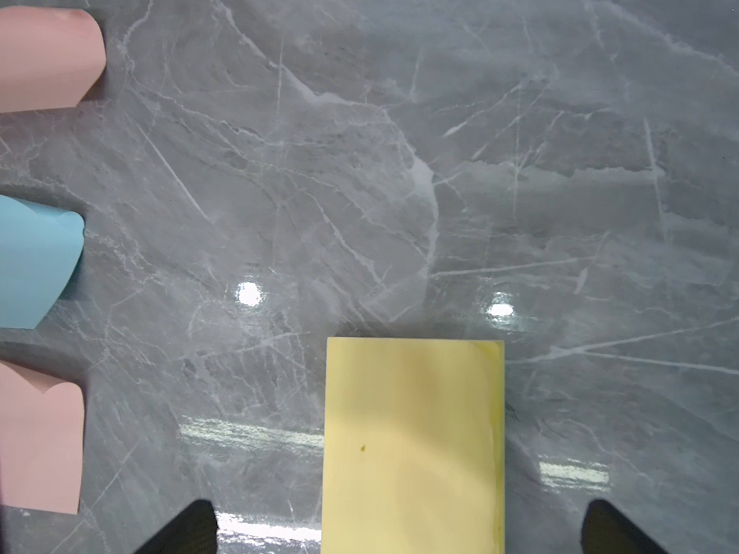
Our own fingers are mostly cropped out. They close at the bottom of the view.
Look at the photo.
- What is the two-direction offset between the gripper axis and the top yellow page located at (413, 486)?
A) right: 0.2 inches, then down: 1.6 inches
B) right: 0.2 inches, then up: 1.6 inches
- A)
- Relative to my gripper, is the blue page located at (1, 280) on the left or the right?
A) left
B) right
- A)
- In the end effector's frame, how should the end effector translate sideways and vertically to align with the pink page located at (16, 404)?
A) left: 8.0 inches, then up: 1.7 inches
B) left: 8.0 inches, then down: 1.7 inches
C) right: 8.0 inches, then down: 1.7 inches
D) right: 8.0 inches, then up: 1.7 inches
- B)
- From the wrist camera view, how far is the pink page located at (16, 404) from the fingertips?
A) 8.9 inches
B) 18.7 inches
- A)
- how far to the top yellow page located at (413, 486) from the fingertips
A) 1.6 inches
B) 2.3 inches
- B)
